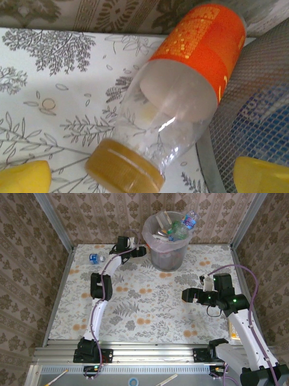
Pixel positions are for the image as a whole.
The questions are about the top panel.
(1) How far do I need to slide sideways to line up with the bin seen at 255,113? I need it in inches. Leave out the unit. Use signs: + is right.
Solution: 3.0
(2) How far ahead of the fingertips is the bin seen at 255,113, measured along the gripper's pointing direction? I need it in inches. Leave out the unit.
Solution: 1.4
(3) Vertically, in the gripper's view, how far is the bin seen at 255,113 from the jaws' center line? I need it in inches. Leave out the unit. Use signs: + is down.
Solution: -0.4
